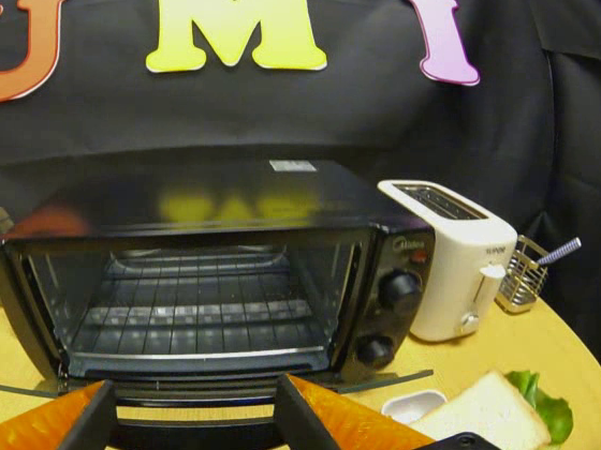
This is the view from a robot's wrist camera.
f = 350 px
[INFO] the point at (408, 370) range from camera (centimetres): 33
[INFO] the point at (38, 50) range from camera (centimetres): 43
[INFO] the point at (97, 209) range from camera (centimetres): 23
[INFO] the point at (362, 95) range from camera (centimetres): 64
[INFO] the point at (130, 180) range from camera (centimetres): 31
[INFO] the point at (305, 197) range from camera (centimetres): 27
